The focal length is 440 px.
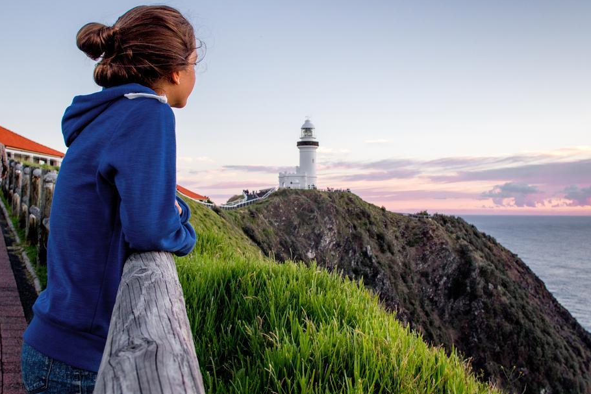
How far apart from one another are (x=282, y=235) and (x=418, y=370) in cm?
3576

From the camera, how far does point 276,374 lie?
2859 millimetres

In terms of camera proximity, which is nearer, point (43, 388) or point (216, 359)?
point (43, 388)

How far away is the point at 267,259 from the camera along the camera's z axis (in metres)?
6.21

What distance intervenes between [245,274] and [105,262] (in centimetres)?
283

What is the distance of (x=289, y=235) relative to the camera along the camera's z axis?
40392 millimetres

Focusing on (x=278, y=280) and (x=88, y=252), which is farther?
(x=278, y=280)

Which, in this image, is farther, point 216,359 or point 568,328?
point 568,328

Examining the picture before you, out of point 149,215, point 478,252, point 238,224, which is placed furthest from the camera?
point 478,252

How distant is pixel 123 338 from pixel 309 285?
3428mm

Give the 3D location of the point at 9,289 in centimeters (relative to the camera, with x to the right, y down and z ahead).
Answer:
(-398, 128, 605)

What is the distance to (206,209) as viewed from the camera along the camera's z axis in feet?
84.1

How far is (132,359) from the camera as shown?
1.06m

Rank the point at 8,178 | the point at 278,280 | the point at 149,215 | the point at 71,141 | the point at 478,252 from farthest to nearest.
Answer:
the point at 478,252, the point at 8,178, the point at 278,280, the point at 71,141, the point at 149,215

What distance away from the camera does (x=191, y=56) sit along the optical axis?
1.82 m

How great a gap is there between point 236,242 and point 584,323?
6089 cm

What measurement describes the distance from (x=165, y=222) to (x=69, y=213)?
1.12ft

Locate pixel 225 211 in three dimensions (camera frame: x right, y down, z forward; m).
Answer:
(-5.03, 1.07, 31.42)

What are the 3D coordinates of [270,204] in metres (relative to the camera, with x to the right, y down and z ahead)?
(-2.35, 0.73, 40.90)

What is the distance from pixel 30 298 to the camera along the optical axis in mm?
5849

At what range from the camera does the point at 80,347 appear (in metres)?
1.52

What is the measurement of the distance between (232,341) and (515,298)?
173ft

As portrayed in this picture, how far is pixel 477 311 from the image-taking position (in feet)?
151
